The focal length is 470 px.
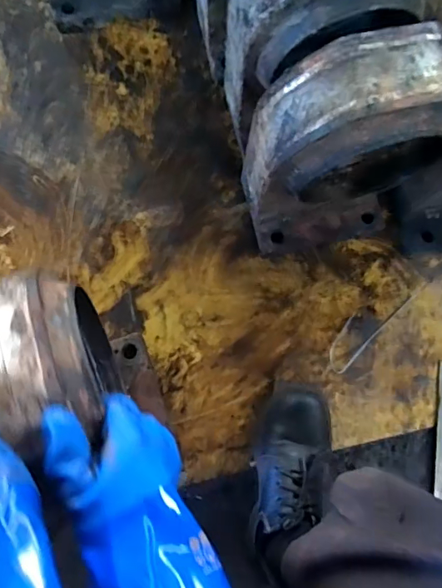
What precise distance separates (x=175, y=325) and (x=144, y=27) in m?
0.493

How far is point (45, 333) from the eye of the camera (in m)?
0.373

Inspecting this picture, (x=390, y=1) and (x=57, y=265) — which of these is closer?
(x=390, y=1)

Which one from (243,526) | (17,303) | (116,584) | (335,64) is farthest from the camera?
(243,526)

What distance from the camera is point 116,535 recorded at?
0.335 meters

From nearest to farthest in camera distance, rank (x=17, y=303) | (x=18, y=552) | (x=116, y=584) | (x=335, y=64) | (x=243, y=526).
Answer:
(x=18, y=552) < (x=116, y=584) < (x=17, y=303) < (x=335, y=64) < (x=243, y=526)

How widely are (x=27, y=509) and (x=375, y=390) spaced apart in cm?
56.0

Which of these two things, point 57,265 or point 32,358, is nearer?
point 32,358

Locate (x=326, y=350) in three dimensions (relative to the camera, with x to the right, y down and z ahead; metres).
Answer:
(0.164, 0.088, 0.726)

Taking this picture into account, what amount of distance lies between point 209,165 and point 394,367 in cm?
43.1

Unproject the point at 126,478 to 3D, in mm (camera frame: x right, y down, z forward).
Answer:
(-71, 139, 343)

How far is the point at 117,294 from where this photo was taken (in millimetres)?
701

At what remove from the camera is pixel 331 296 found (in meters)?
0.741

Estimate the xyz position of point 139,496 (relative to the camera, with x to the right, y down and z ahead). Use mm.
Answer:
(-61, 151, 342)

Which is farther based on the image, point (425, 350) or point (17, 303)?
point (425, 350)

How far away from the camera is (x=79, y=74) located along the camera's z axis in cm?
74.6

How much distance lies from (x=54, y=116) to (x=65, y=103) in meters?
0.027

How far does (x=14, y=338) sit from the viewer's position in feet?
1.205

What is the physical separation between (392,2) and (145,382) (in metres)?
0.528

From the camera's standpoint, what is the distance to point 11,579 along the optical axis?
0.273m

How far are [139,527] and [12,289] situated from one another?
0.722 feet

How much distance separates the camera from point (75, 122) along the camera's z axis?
28.99 inches

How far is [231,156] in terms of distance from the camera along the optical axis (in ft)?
2.463
